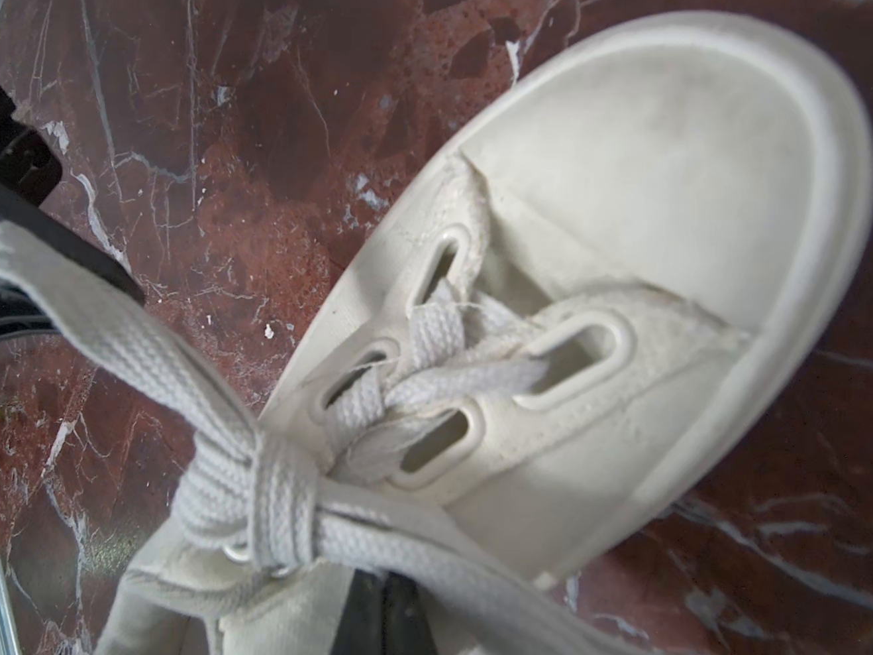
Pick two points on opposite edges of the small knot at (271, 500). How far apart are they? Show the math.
Actual span: about 1.3 cm
Edge pixels: (248, 499), (315, 504)
Span in pixels = sqrt((315 - 248)^2 + (504 - 499)^2) = 67 px
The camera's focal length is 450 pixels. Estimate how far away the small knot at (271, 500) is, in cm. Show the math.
Distance from the camera = focal length * actual span / span in pixels = 450 * 1.3 / 67 = 8.7 cm
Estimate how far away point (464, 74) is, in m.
0.160
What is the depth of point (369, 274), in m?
0.122
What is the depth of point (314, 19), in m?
0.203
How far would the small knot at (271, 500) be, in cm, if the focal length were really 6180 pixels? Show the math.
Distance from the camera = focal length * actual span / span in pixels = 6180 * 1.3 / 67 = 119.9 cm
